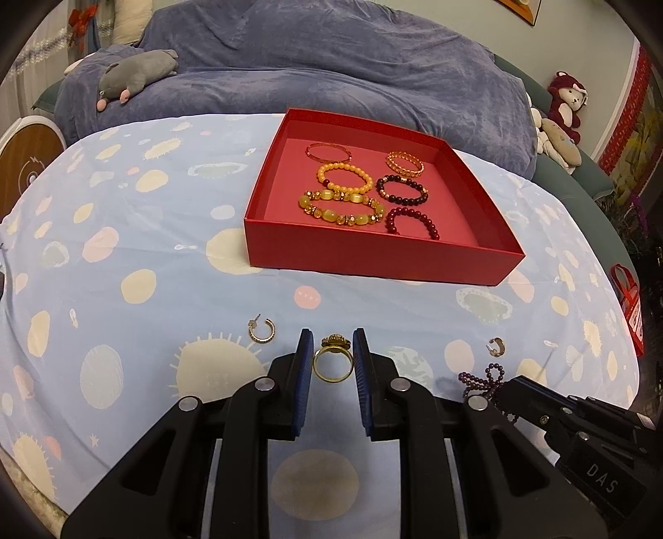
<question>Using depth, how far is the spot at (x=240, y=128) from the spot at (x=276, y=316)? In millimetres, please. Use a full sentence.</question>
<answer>From the spot at (x=240, y=128) to the spot at (x=276, y=316) it is 327 mm.</answer>
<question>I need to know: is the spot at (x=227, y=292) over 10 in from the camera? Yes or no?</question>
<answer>No.</answer>
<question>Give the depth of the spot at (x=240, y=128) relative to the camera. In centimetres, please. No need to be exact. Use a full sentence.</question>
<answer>The spot at (x=240, y=128) appears at a camera distance of 34 cm.</answer>
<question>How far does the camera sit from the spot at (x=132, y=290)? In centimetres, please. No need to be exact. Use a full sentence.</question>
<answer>The depth of the spot at (x=132, y=290) is 16 cm.</answer>
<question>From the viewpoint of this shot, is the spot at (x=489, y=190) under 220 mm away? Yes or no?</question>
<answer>No.</answer>
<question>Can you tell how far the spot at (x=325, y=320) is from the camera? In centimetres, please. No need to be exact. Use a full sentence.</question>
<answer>The range from the camera to the spot at (x=325, y=320) is 18 cm.</answer>
